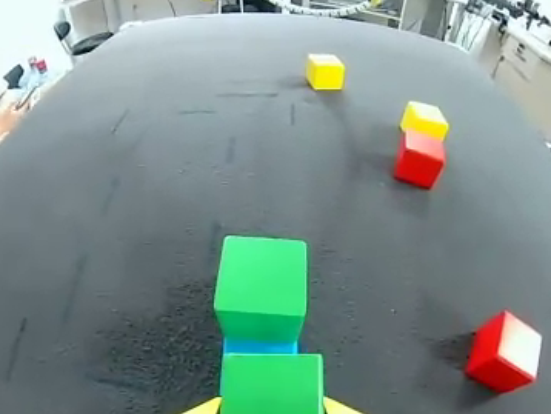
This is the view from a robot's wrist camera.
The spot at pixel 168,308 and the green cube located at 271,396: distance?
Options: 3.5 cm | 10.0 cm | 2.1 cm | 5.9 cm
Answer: 10.0 cm
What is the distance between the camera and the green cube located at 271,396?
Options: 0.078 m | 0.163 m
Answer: 0.078 m
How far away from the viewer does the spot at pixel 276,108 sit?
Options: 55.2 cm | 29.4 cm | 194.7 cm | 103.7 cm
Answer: 29.4 cm
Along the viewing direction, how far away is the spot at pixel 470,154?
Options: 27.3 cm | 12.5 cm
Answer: 27.3 cm
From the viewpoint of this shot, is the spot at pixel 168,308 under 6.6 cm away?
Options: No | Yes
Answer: No
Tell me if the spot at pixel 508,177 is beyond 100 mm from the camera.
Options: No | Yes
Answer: Yes
